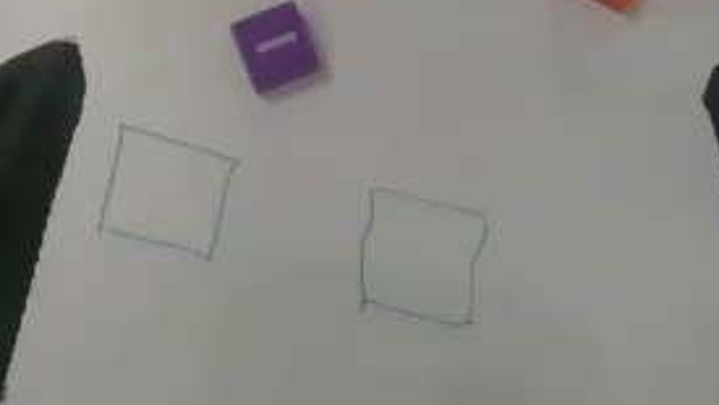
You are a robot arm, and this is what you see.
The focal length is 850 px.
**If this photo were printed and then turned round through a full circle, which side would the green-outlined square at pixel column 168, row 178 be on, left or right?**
left

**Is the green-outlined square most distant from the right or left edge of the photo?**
right

